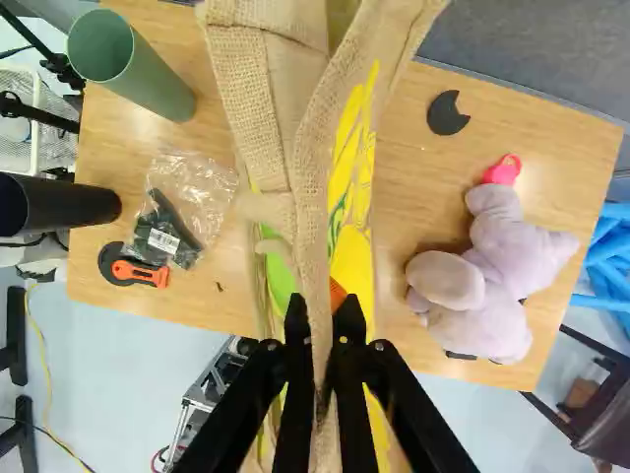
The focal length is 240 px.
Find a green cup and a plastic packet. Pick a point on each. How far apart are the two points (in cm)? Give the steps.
Green cup: at (108, 51), depth ≈ 31.3 cm
Plastic packet: at (189, 189), depth ≈ 45.6 cm
Offset in the image plane ≈ 16.5 cm
Depth offset = 45.6 − 31.3 = 14.3 cm
Total distance = √(offset in the image plane² + depth offset²) = √(16.5² + 14.3²) = 21.8 cm
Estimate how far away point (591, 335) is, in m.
1.297
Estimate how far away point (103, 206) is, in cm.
41.8
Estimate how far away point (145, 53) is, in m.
0.288
